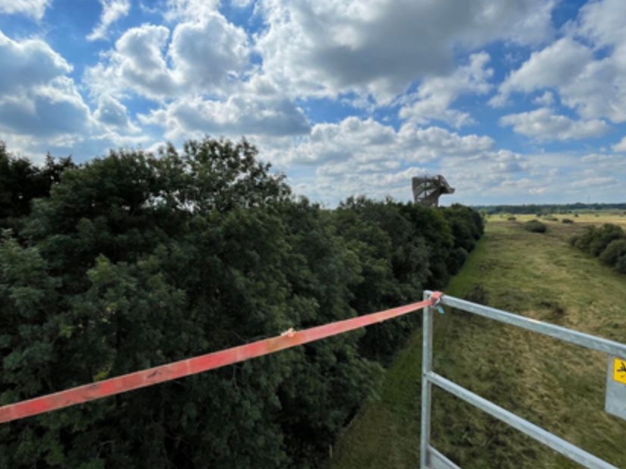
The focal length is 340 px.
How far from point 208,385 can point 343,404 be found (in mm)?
4596

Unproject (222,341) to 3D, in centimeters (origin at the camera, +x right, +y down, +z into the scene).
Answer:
(-194, 232, 735)

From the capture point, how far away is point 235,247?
7.40 metres

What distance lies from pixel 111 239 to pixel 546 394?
557 inches

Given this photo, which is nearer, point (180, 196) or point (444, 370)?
point (180, 196)

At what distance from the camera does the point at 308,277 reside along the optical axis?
983cm

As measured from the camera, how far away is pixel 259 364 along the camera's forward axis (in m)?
6.66

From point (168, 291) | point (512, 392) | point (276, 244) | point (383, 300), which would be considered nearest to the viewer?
point (168, 291)

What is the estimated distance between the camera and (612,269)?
2880 centimetres

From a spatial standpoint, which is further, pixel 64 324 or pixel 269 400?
pixel 269 400

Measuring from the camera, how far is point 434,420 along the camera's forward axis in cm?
1057

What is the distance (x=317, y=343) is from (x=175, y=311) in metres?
4.26

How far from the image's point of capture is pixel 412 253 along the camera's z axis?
18736 mm

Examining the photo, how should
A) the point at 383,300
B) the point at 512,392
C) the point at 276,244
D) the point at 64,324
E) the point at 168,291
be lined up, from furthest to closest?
the point at 383,300 → the point at 512,392 → the point at 276,244 → the point at 168,291 → the point at 64,324

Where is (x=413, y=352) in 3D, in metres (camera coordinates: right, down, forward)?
(4.54, 5.31, 14.93)

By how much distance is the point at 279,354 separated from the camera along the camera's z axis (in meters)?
6.93

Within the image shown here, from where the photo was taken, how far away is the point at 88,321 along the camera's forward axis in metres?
5.39

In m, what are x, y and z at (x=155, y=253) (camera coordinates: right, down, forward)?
(-3.01, 0.38, 6.62)

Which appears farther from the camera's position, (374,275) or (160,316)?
(374,275)

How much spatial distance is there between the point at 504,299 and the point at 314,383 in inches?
723

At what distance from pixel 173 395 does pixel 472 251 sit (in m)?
42.1

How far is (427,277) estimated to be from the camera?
2113cm

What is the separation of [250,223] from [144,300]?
269 cm
